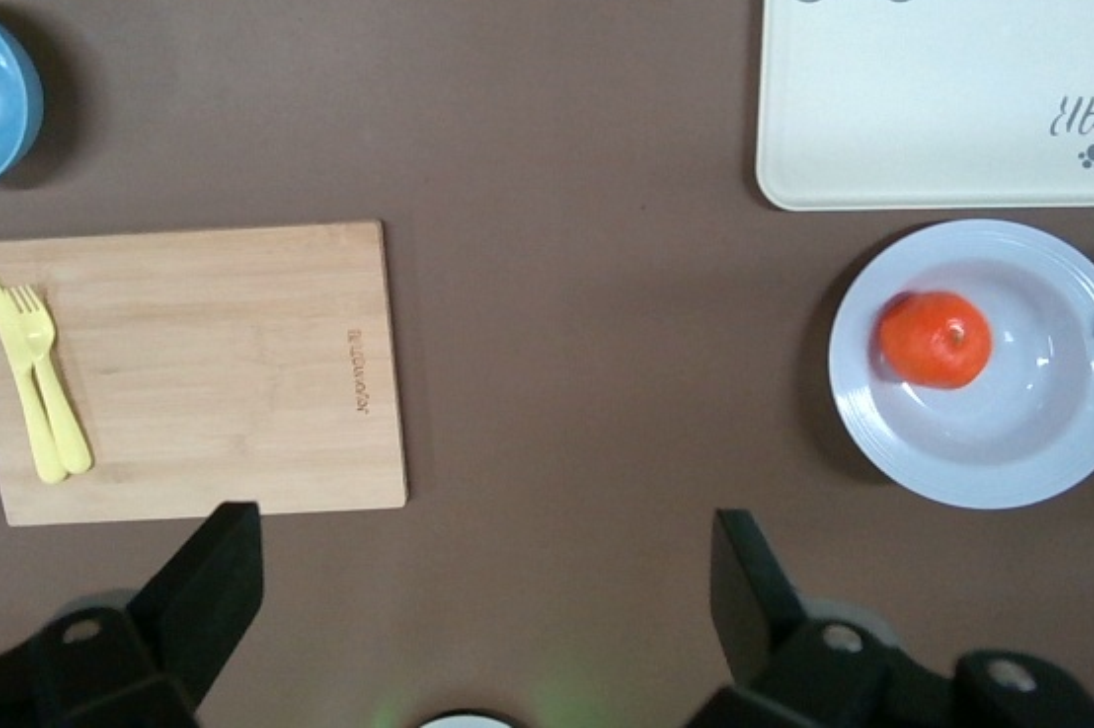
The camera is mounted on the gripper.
- Cutting the print down the middle and keeping only the left piece, would you still have most of the plate near <1010, 440>?
- No
- Suppose someone pokes the orange near <931, 332> so it slides left in the picture; does it go toward the centre or away from the centre of the frame?
- Toward the centre
- Which way should the camera pan to bring the tray near <960, 56> to the centre of the view, left or right?
- Right
- Sliding the plate near <1010, 440> straight sideways out of the frame, which way is the shorter trip, left or right?
- Right
